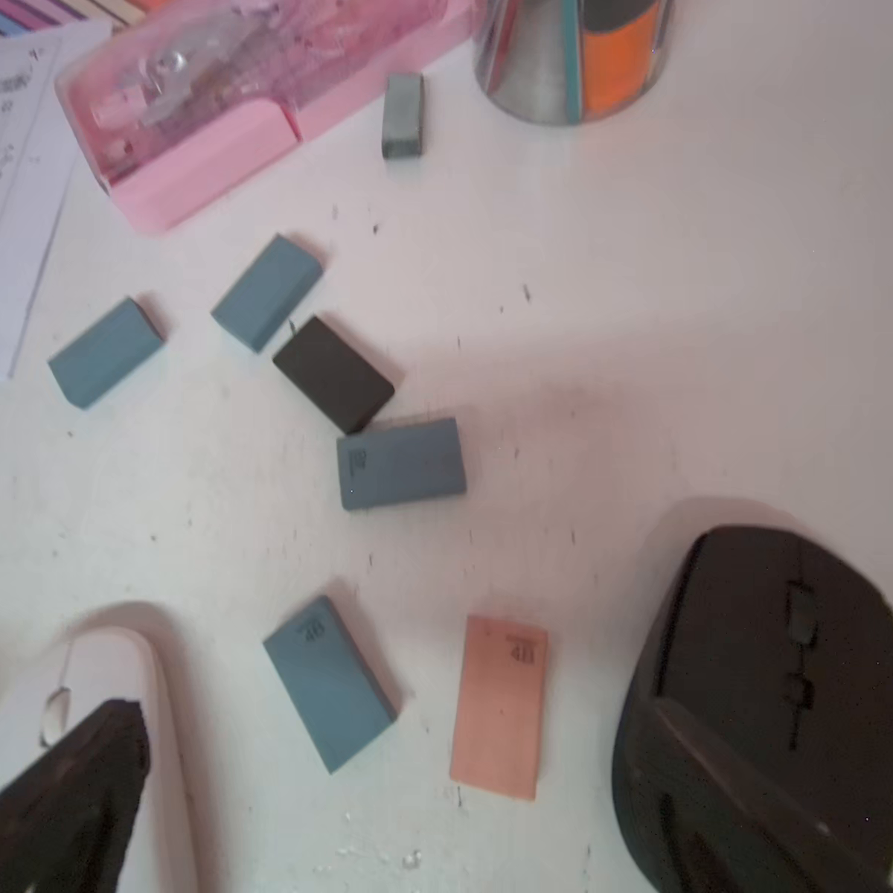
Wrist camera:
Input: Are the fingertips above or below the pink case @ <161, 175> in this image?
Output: Below.
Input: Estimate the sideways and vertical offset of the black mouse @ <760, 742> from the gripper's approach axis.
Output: Right 3.6in / down 1.4in.
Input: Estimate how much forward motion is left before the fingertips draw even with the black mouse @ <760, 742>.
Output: About 0.9in.
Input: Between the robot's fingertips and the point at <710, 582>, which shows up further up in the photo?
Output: The point at <710, 582>.
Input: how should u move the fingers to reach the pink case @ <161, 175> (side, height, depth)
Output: Left 4.7in / up 3.5in / forward 8.1in.
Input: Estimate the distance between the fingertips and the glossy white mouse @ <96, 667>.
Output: About 5.6in.
